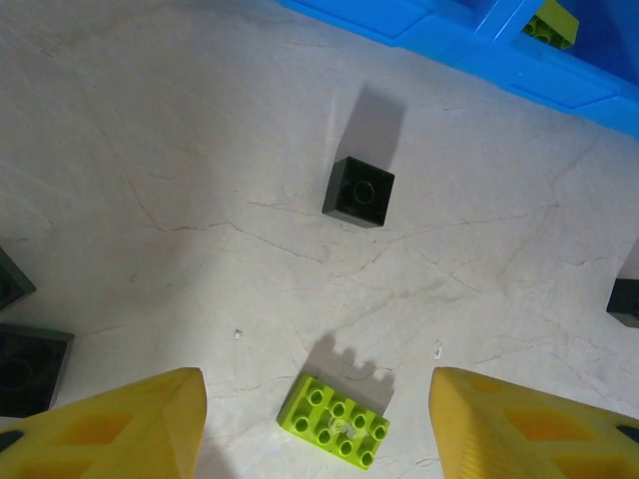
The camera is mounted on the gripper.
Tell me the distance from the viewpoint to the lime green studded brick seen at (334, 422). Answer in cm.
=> 22.1 cm
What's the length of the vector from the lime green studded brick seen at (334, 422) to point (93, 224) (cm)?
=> 16.6 cm
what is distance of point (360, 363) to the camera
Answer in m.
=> 0.241 m
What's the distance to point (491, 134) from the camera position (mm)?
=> 287 mm
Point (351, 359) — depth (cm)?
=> 23.8 cm
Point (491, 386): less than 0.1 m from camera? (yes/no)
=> yes
